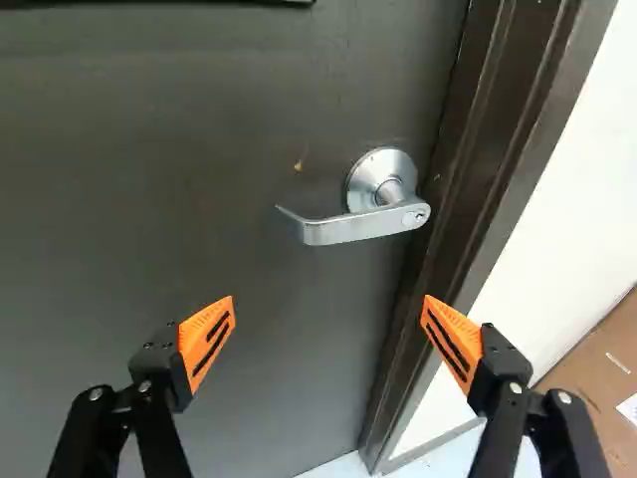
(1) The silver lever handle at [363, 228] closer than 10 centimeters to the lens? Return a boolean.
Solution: False
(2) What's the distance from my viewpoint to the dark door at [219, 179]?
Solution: 21.4 centimeters
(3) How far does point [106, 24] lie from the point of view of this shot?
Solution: 14.2 centimeters
